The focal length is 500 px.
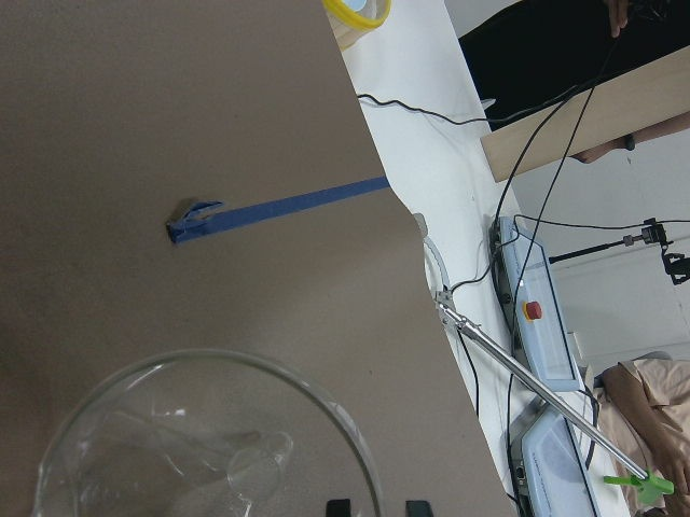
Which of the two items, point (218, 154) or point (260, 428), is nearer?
point (260, 428)

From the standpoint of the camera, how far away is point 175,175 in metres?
0.249

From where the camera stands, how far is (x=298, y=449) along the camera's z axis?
0.860 ft

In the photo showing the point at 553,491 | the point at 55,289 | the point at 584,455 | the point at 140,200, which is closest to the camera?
the point at 55,289

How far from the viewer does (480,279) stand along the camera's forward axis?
0.767m

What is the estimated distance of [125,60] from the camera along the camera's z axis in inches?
9.58

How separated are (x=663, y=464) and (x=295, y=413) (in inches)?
66.11

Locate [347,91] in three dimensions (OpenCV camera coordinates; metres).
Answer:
(0.002, -0.137, 0.404)

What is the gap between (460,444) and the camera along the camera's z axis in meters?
0.395

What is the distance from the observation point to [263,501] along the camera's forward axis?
238 mm

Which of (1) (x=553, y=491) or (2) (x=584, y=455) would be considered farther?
(2) (x=584, y=455)

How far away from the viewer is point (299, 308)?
29.2 centimetres

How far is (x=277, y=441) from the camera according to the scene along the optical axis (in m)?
0.254

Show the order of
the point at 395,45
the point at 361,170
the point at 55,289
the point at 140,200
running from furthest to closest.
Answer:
1. the point at 395,45
2. the point at 361,170
3. the point at 140,200
4. the point at 55,289

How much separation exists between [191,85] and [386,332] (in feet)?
0.664

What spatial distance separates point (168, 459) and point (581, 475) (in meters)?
0.815

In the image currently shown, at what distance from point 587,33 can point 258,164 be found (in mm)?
1213

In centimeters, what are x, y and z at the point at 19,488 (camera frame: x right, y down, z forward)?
(-10.8, 7.5, 16.5)

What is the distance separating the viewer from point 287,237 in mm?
300

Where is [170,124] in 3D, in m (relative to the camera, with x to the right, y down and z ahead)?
(-0.089, -0.070, 0.255)

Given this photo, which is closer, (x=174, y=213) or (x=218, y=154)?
(x=174, y=213)

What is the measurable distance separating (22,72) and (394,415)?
10.94 inches

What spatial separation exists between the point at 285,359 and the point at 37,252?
13.1 cm
